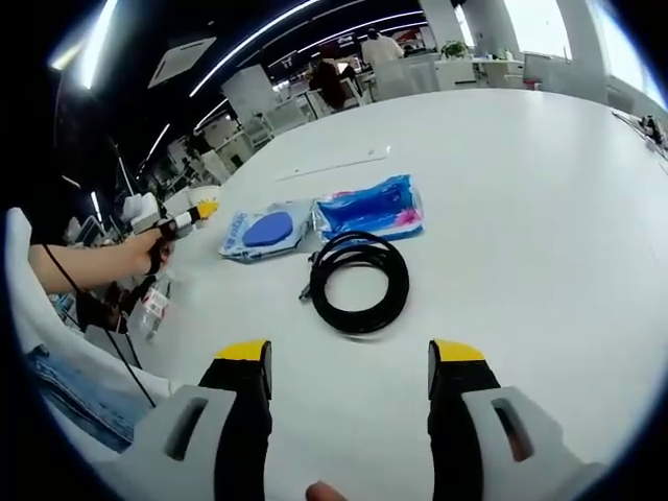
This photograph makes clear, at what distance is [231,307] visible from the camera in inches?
10.95

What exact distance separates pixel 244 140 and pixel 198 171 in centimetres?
157.4

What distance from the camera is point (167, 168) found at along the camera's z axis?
12.302 ft

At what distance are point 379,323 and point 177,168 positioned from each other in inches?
229.80

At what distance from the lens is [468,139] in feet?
1.126

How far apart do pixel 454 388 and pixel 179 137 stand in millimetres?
6008

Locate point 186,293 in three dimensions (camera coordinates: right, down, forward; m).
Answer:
(-0.323, 0.101, 0.359)

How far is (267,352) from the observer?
9.0 centimetres

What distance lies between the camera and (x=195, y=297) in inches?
13.14

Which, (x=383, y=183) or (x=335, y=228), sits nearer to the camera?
(x=383, y=183)

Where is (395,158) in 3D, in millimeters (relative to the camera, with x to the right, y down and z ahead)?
(95, -162, 384)

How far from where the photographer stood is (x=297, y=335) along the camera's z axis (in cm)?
21.0

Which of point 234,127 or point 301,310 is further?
point 234,127

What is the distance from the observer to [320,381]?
167 millimetres

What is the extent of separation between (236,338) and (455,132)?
0.535 metres

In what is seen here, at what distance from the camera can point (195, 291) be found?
1.138 feet

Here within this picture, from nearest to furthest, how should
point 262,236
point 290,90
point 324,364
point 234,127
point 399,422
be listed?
point 399,422 → point 324,364 → point 262,236 → point 290,90 → point 234,127
